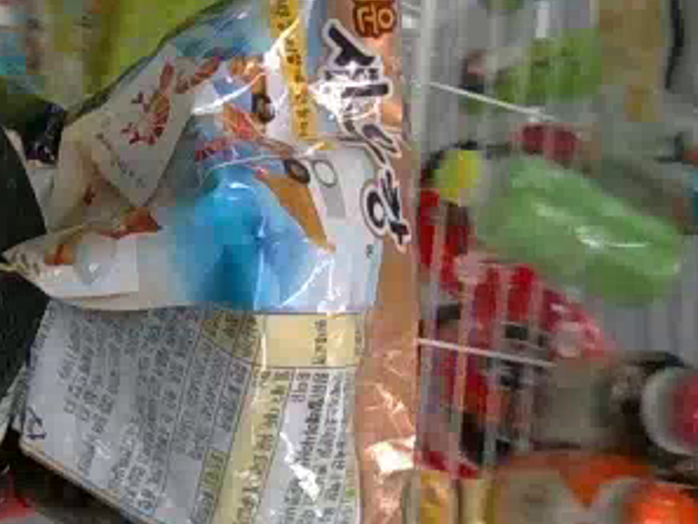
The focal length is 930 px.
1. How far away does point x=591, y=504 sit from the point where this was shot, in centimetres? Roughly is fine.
I'd say 45 cm.
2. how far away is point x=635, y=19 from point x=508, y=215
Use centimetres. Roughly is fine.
I get 17 cm.
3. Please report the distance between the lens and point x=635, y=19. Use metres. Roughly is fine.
Depth: 0.59 m.
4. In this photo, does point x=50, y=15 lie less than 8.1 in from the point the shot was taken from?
No
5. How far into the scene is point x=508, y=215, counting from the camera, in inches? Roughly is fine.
Approximately 21 in.
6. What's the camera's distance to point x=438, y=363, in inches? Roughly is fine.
Close to 26 in.
